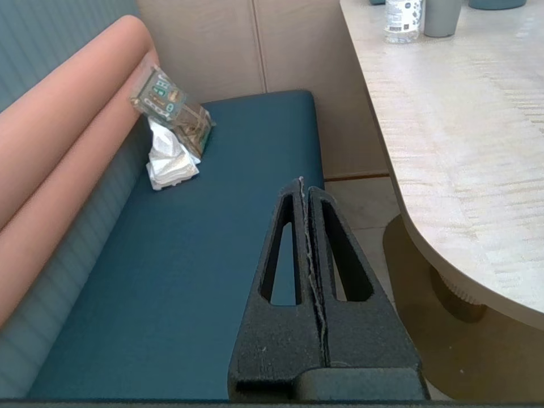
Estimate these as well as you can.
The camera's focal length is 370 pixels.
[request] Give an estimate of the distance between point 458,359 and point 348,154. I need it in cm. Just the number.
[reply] 95.4
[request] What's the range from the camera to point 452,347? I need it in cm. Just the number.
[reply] 101.1
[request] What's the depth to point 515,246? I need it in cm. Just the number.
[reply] 32.4
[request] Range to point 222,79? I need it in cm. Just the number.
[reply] 145.6
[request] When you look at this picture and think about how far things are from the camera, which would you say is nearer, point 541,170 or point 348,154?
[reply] point 541,170
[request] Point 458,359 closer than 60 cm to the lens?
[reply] no
